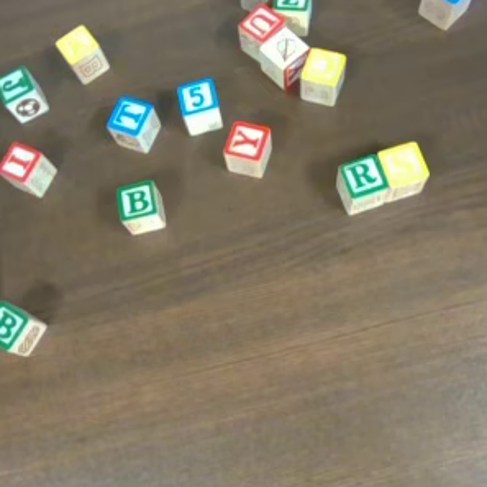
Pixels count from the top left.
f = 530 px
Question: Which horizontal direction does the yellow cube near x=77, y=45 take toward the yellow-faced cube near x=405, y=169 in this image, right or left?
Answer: Right

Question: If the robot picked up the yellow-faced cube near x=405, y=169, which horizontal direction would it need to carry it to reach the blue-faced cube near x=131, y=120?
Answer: Left

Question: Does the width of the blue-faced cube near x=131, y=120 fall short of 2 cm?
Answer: No

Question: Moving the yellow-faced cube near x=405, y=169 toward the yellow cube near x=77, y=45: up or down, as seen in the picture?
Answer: Up

